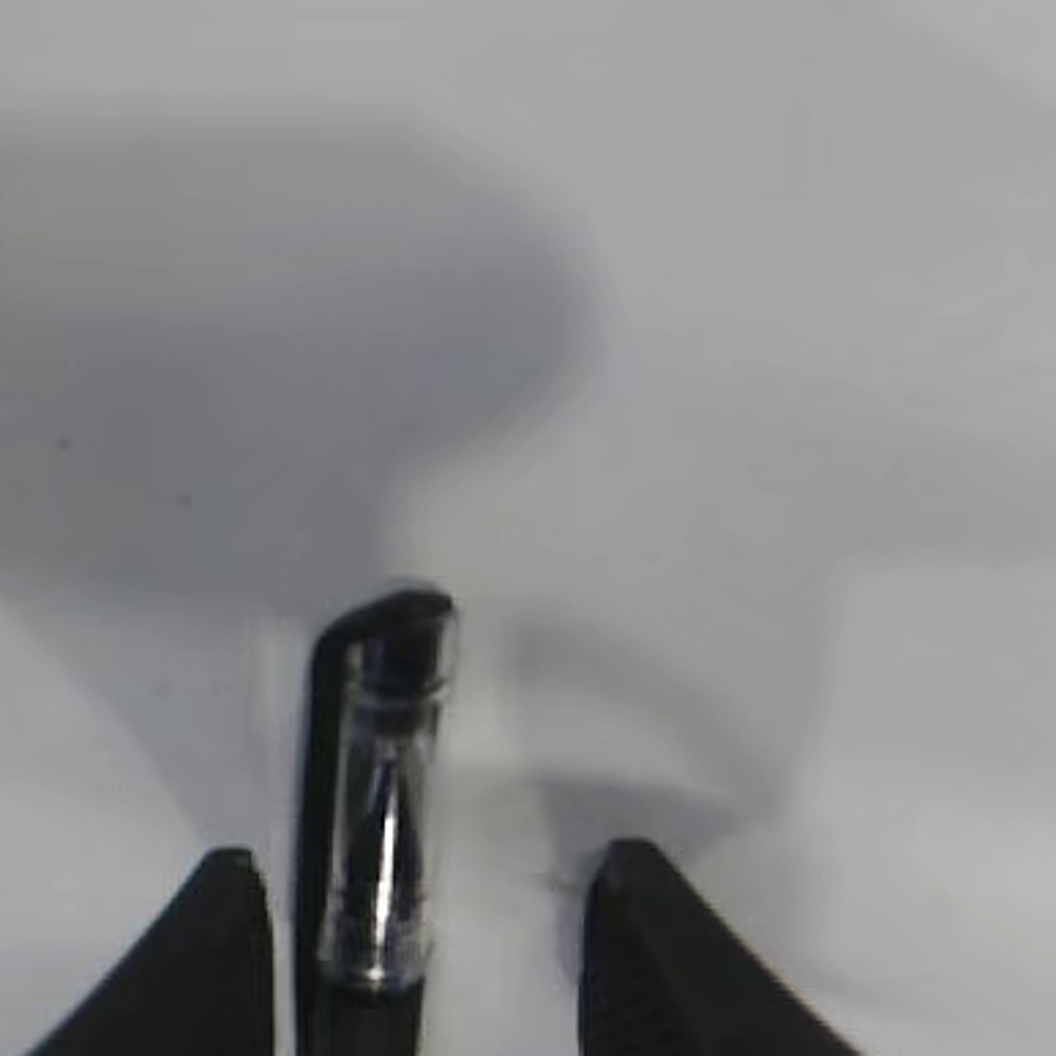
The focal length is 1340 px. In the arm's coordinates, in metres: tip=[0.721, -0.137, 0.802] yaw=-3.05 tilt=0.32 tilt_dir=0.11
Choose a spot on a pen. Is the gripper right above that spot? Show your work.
Pen: at (364, 931)
Where the gripper would land: (415, 882)
Error right in the picture: about -0.003 m
Error up in the picture: about -0.004 m
Picture right, in the arm's axes = (cos(yaw), sin(yaw)) = (cos(-3.05), sin(-3.05)) = (-0.996, -0.091)
Picture up, in the arm's axes = (-sin(yaw), cos(yaw)) = (0.091, -0.996)
Move = error right * picture right + error up * picture up = -0.003 * (-0.996, -0.091) + (-0.004) * (0.091, -0.996) = (0.003, 0.004) m
Target = tip + move = (0.721, -0.137) + (0.003, 0.004) = (0.724, -0.133) m
Length of the move = sqrt(0.003^2 + 0.004^2) = 0.005 m
Lined up (within 0.02 m)? 0.005 < 0.02, so yes
